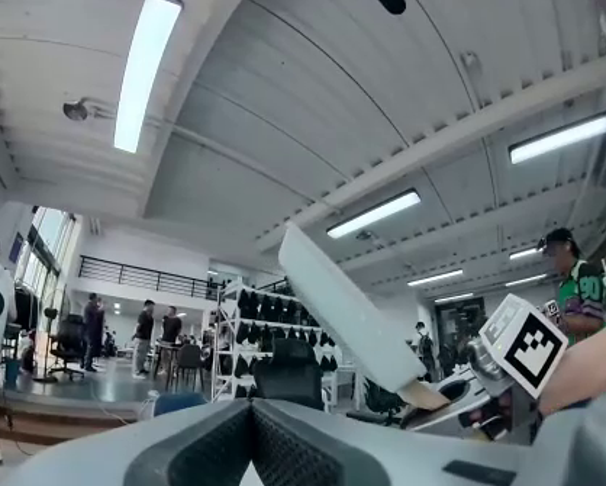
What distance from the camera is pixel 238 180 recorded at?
8.122 feet

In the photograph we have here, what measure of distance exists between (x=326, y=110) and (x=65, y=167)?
2.866 metres

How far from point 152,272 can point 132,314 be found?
54.15 inches

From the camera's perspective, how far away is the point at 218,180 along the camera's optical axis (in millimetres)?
2421

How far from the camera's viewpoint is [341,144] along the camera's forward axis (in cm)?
215.5

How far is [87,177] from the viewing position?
1.889 m

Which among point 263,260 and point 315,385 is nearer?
point 315,385

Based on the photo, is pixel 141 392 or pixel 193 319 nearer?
pixel 141 392

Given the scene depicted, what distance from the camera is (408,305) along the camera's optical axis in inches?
198.07

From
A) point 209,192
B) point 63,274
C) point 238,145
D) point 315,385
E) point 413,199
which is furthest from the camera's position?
point 63,274

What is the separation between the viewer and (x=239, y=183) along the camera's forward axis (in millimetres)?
2526

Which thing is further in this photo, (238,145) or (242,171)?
(242,171)

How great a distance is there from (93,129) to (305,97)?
6.317 feet

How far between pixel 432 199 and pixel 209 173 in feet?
9.283

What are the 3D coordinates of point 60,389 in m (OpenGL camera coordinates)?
(-3.184, -1.844, -1.348)

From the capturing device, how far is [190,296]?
485.5cm

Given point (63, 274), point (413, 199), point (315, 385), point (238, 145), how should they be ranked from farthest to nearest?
point (63, 274) > point (413, 199) > point (238, 145) > point (315, 385)

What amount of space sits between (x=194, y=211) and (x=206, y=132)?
133.0 cm

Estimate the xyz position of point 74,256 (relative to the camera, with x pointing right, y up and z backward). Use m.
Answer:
(-5.997, -0.021, -3.935)

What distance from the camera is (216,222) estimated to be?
319.8 cm

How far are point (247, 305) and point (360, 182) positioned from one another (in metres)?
1.967

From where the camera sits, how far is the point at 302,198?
9.397 feet

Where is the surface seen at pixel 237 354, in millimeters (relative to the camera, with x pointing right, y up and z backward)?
(-740, -1307, -2264)
